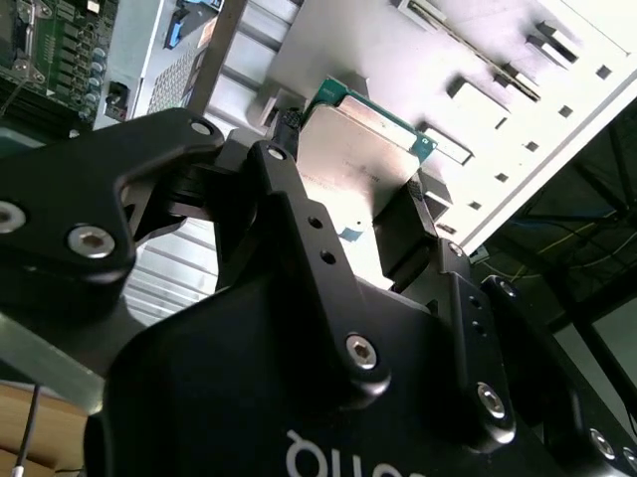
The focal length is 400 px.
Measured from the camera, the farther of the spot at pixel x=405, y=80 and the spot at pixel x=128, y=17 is the spot at pixel x=405, y=80.
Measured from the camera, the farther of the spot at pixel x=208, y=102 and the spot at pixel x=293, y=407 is the spot at pixel x=208, y=102.
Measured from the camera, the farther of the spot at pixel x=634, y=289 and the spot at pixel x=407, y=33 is the spot at pixel x=634, y=289.
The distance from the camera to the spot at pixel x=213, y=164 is 0.106 m.
